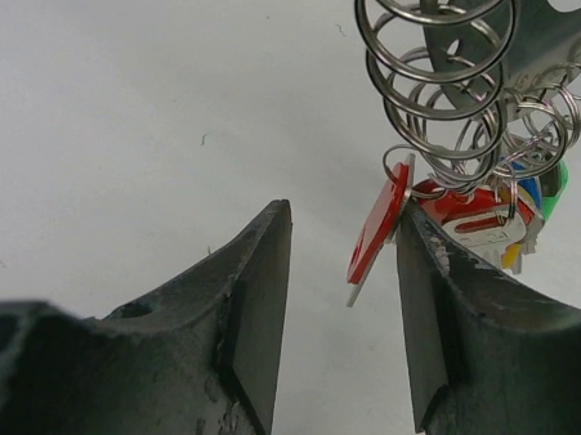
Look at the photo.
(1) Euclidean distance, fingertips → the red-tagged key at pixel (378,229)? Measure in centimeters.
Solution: The red-tagged key at pixel (378,229) is 1.7 centimeters away.
